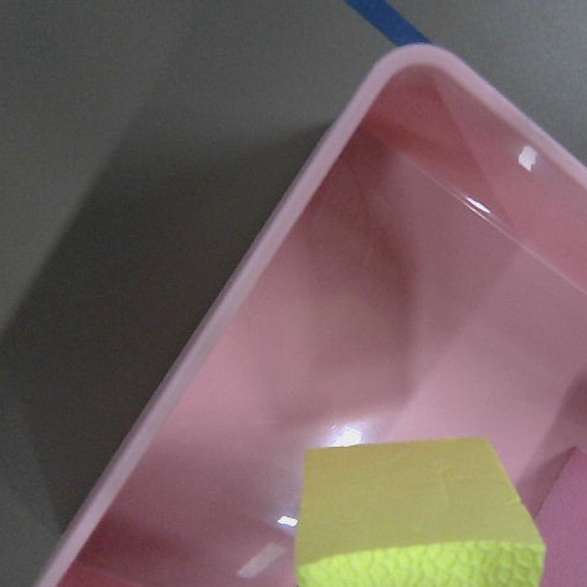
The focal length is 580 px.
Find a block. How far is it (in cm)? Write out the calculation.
Location: (420, 518)
Endpoints: (300, 516), (530, 516)
Apparent size = 530 − 300 = 230 px
True size ≈ 5.4 cm
Distance from the camera = focal length × true size / apparent size = 580 × 5.4 / 230 = 13.6 cm
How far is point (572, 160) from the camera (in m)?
0.141
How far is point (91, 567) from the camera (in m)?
0.249
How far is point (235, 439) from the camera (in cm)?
24.9
